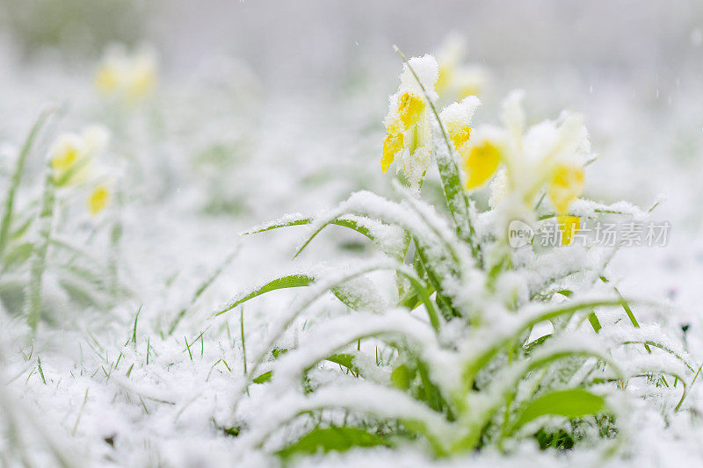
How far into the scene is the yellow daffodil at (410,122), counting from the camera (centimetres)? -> It's 53.2 centimetres away.
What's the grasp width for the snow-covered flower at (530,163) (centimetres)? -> My estimate is 6.7 centimetres.
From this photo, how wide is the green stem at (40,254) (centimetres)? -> Just about 1.0 centimetres.
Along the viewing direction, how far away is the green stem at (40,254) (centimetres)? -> About 70.7 centimetres from the camera.
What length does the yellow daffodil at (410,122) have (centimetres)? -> Approximately 8.1 centimetres.
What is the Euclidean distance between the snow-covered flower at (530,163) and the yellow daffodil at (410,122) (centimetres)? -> It comes to 10.3 centimetres.
